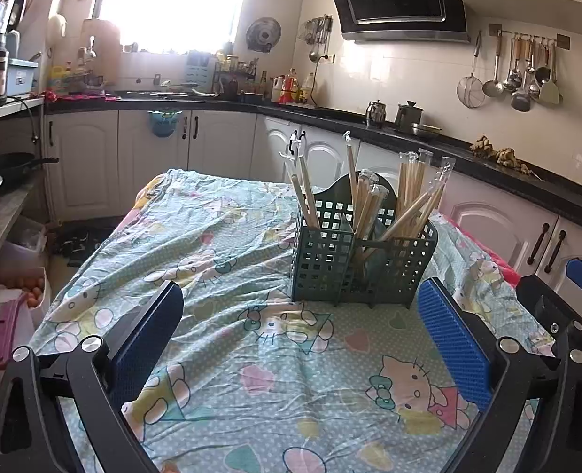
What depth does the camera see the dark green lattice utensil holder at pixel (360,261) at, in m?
0.349

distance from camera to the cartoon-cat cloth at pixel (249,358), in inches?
10.8

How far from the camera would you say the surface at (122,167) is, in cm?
132.6

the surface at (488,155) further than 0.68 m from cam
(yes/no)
Yes.

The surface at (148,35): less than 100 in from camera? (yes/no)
Yes.

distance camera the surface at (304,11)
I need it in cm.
190.3

